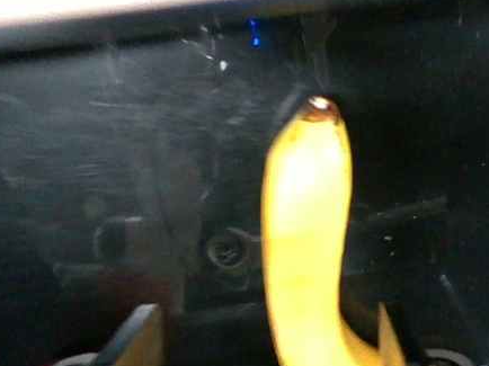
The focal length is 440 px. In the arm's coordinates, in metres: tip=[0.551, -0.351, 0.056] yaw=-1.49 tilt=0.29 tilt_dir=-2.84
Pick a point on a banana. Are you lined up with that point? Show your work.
Banana: pixel (305, 250)
Going straight down, the gripper lands at: (271, 269)
Error right in the image: about 0.015 m
Error up in the image: about 0.009 m
Image right, in the arm's axes = (cos(yaw), sin(yaw)) = (cos(-1.49), sin(-1.49)) = (0.081, -0.997)
Image up, in the arm's axes = (-sin(yaw), cos(yaw)) = (0.997, 0.081)
Move = error right * image right + error up * image up = 0.015 * (0.081, -0.997) + 0.009 * (0.997, 0.081) = (0.010, -0.014) m
New position = tip + move = (0.551, -0.351) + (0.010, -0.014) = (0.561, -0.365) m
Distance to move = sqrt(0.010^2 + (-0.014)^2) = 0.017 m
Lined up (within 0.02 m)? 0.017 < 0.02, so yes
